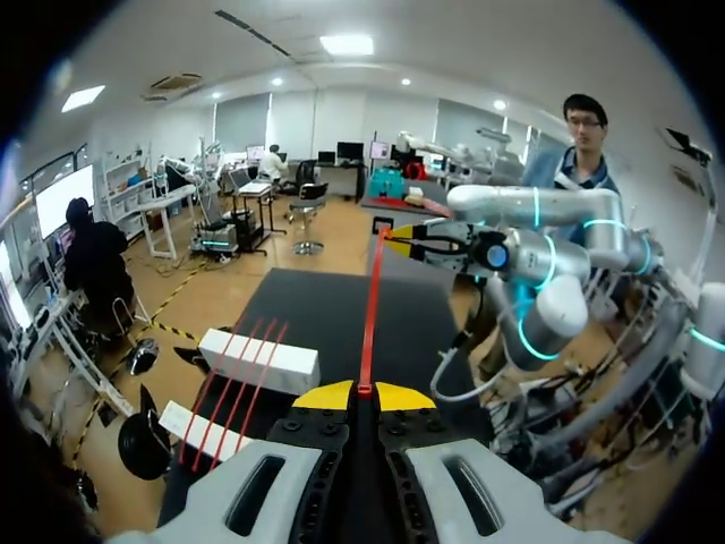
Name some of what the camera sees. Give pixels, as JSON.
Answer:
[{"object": "red tape", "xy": [372, 306]}]

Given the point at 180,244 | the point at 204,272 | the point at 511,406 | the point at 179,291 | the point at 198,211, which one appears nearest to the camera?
the point at 511,406

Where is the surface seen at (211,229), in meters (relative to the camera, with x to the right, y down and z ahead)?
(-1.827, -0.590, 2.329)

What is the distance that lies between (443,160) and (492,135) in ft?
9.70

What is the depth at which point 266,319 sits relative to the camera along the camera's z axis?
0.69 meters

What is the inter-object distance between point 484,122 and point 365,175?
2846 millimetres

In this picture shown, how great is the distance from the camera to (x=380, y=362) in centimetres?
60.1

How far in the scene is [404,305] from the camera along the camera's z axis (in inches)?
31.68

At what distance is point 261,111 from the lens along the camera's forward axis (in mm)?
4152

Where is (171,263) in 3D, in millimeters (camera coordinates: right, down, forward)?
(-2439, -205, 2243)

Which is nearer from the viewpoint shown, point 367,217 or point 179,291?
point 179,291

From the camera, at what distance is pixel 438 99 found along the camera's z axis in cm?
366.4

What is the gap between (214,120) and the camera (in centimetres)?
418.7

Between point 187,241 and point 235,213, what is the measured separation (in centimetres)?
117.6

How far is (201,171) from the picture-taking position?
90.45 inches

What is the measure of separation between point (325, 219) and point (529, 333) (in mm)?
3625

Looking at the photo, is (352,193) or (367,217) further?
(352,193)

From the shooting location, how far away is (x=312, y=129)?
14.338 feet
